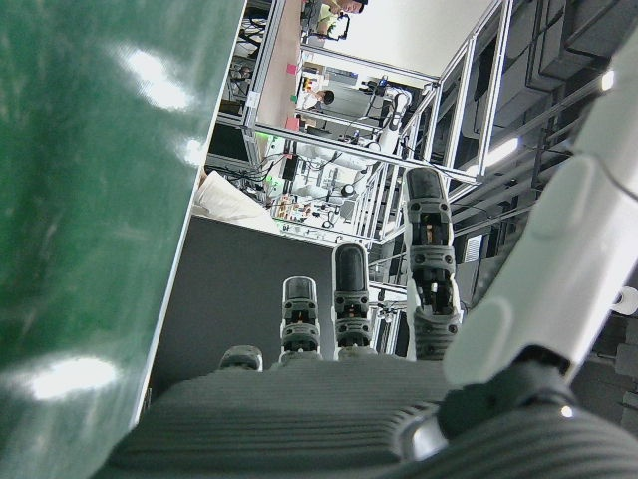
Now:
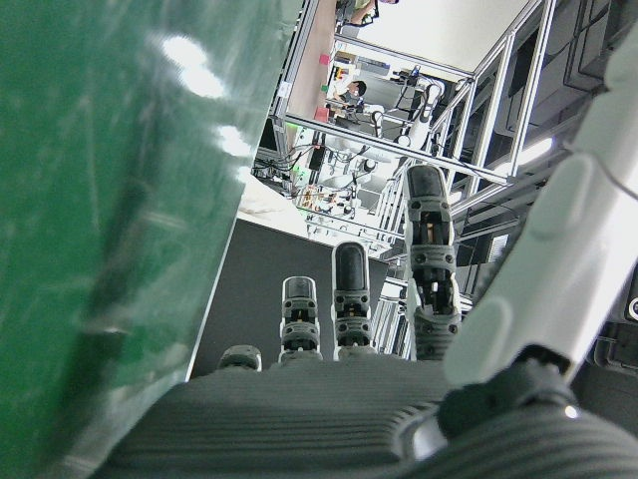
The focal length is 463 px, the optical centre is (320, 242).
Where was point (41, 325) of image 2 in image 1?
out of view
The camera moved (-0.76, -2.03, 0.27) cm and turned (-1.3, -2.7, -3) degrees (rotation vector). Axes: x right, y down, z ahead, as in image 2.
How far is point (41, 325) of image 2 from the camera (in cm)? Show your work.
Match in image 1: out of view, so can't triangulate
Depth by eye ≈ 6.7 cm
